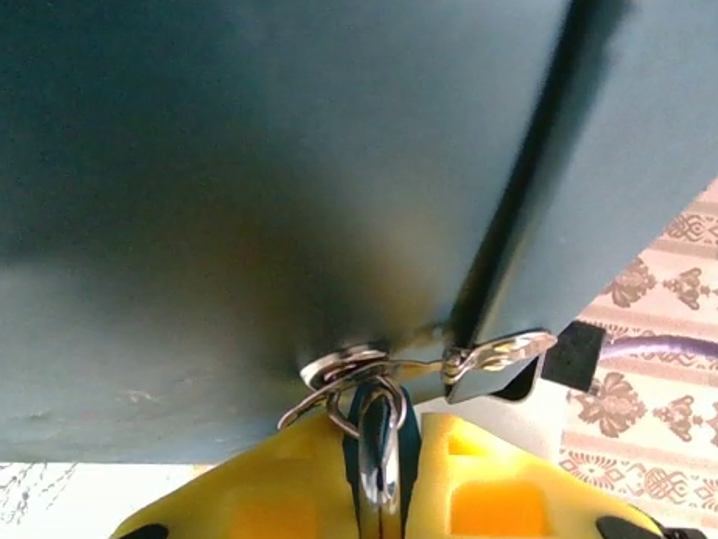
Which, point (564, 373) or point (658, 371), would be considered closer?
point (564, 373)

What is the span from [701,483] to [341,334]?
0.692 metres

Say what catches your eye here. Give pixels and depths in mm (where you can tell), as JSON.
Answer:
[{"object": "padlock", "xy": [380, 482], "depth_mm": 74}, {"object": "box", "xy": [178, 89]}, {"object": "hasp", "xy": [499, 354], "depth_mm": 90}]

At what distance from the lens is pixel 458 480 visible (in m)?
0.074

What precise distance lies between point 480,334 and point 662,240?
686mm

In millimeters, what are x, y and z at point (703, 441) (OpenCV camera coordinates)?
(362, 180, 638)

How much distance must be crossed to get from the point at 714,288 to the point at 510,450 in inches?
27.48

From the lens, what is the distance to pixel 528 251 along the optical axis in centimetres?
6.6

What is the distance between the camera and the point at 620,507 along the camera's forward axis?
0.068m

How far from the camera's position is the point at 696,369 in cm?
65.3

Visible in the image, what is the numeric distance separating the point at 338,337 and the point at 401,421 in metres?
0.013

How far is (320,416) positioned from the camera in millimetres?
93

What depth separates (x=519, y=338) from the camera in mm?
90

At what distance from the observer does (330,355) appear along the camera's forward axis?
0.271ft

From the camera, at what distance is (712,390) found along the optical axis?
647mm

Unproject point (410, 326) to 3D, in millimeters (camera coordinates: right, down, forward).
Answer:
(7, 7, 80)

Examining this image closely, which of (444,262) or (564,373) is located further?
(564,373)

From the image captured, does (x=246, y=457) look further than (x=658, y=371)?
No
